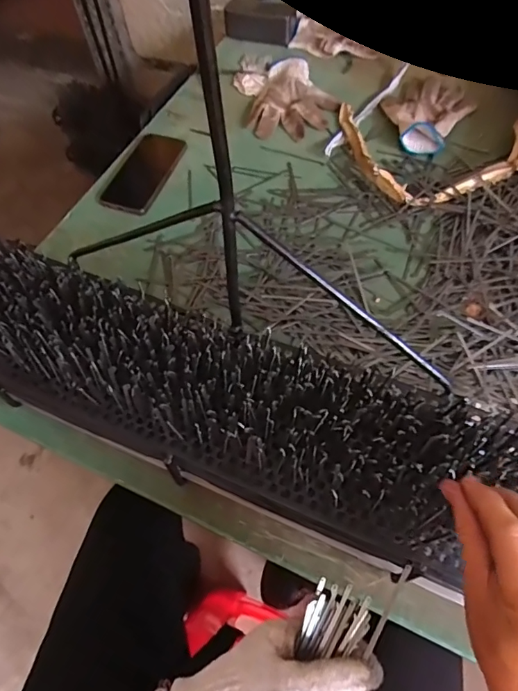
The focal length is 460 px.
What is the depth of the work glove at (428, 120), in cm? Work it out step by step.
Endpoints: (400, 142), (463, 91)
Physical span ≈ 13.0 cm
Span in the image = √((463 − 400)² + (142 − 91)²) = 81 px
Depth = focal length × physical span ÷ span in the image = 460 × 13.0 ÷ 81 = 73.8 cm
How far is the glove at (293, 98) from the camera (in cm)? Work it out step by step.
Endpoints: (233, 77), (340, 103)
Physical span ≈ 18.7 cm
Span in the image = √((340 − 233)² + (103 − 77)²) = 110 px
Depth = focal length × physical span ÷ span in the image = 460 × 18.7 ÷ 110 = 78.2 cm
